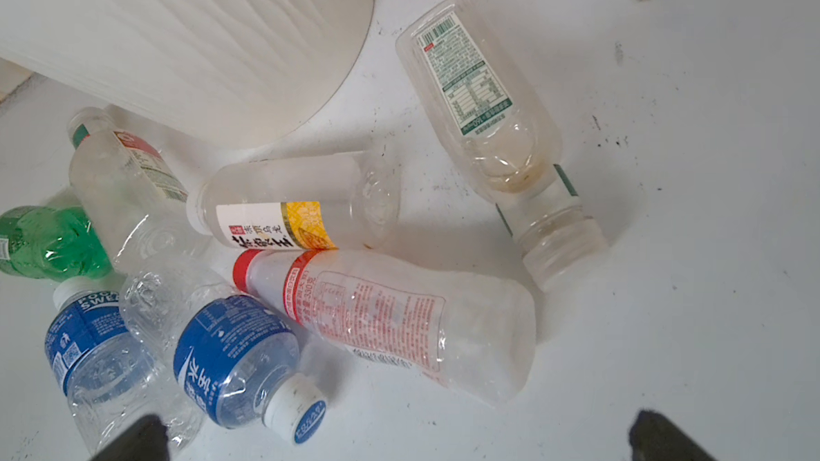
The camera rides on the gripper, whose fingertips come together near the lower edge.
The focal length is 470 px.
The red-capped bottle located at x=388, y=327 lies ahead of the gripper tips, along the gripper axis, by 113 mm.
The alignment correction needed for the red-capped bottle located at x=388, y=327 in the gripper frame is 4 mm to the left and 80 mm down.
